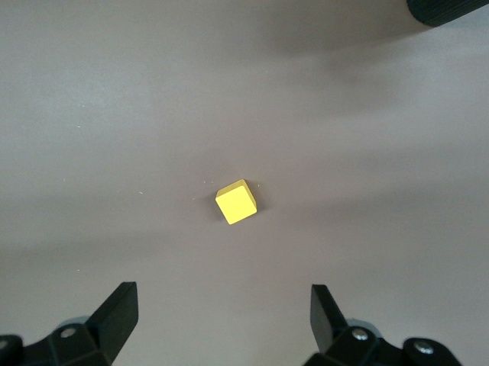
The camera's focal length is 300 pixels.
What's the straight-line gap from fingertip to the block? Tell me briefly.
roughly 0.294 m

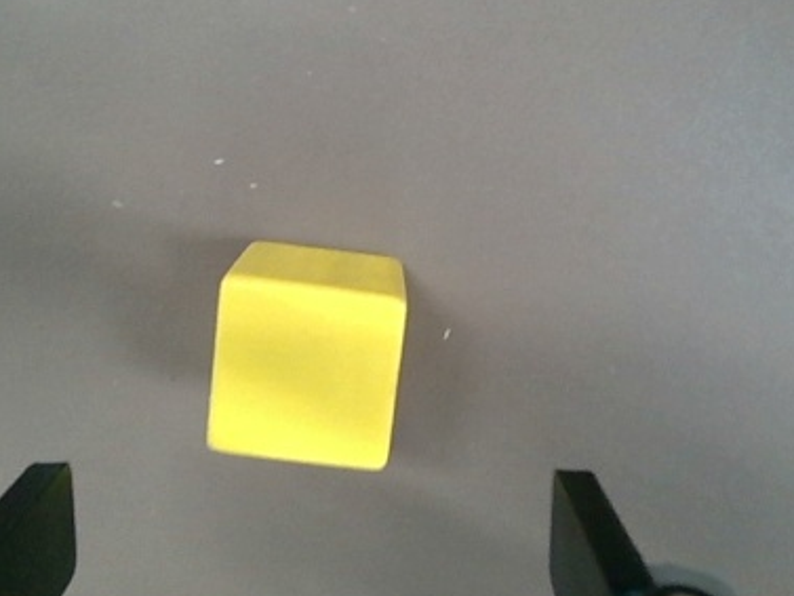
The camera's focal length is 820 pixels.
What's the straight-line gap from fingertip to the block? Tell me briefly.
roughly 0.053 m

